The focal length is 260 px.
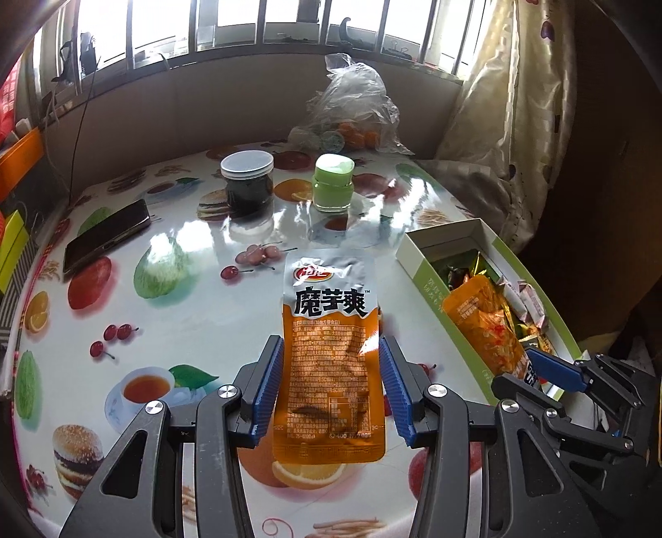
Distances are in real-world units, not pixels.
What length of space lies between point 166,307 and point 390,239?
26.6cm

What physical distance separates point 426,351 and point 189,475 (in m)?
0.230

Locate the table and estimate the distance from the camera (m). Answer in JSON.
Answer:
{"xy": [199, 315], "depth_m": 0.214}

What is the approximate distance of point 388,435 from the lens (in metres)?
0.168

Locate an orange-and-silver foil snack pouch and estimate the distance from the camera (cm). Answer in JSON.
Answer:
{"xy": [332, 352], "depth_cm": 12.2}

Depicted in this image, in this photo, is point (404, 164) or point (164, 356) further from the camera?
point (404, 164)

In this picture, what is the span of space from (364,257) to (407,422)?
0.104m

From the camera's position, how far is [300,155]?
435mm

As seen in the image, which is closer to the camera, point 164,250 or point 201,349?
point 201,349

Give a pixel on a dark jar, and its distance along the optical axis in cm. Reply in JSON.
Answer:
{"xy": [249, 182], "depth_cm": 29.0}

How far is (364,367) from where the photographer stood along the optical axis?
0.390 feet

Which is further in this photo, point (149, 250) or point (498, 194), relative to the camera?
point (498, 194)

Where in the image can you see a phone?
(108, 236)

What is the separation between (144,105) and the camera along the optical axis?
0.318m

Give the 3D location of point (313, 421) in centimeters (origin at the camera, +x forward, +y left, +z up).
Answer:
(10.4, 0.7, -6.6)

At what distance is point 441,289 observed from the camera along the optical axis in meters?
0.225

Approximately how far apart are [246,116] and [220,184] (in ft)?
0.697

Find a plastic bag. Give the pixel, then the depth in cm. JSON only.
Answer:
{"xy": [356, 107], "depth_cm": 38.2}

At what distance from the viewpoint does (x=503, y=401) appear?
2.51 inches

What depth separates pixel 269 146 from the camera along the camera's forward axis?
0.452 m

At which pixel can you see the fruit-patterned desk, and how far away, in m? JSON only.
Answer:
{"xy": [166, 331], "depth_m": 0.198}

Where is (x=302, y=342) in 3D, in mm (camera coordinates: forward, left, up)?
(124, 13, -32)

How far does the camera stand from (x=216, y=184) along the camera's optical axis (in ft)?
1.154
